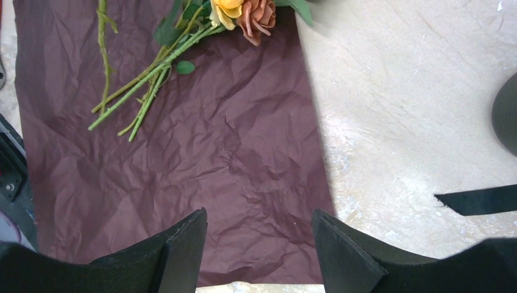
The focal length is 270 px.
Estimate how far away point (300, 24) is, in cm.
31.6
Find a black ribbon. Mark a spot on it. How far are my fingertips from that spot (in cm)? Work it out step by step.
Where the fingertips would meet: pixel (258, 215), depth ≈ 14.6 cm
Black ribbon: pixel (476, 199), depth ≈ 26.2 cm
Ahead = object depth − fingertip depth = 26.2 − 14.6 = 11.6 cm
Right of the fingertips ≈ 21.6 cm
Down from the fingertips ≈ 1.4 cm
Straight-line distance = √(ahead² + right² + down²) = √(11.6² + 21.6² + 1.4²) = 24.6 cm
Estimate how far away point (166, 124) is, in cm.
39.0
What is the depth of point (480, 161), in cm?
26.0
